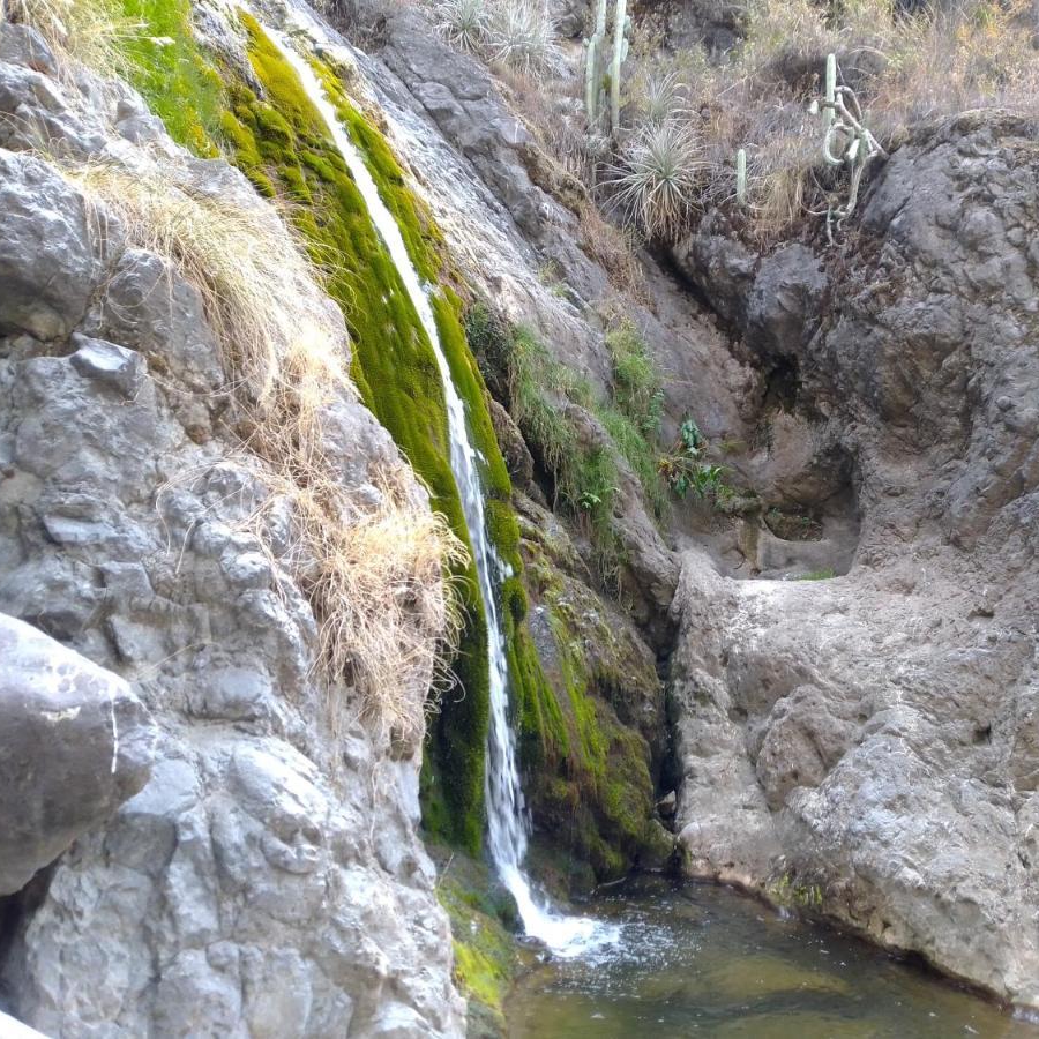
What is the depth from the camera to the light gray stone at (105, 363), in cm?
372.5
